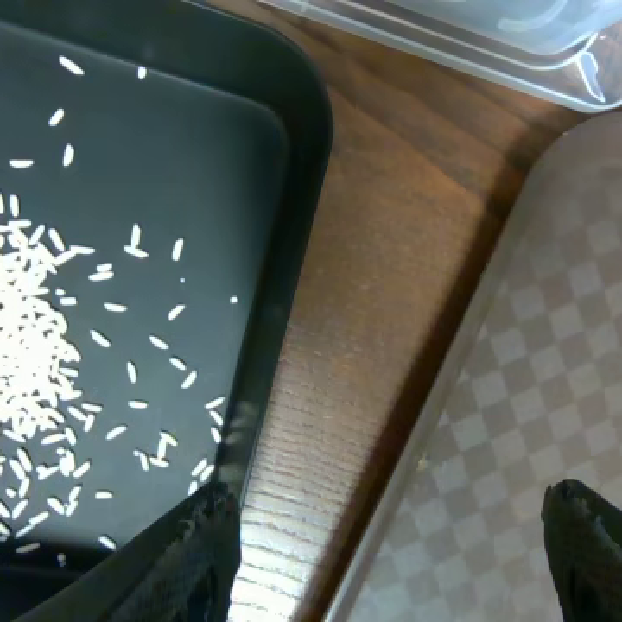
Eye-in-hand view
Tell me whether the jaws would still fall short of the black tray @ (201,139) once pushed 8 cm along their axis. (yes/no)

Yes.

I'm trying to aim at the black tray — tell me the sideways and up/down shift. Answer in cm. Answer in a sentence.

You'd go 5.9 cm left and 4.3 cm up.

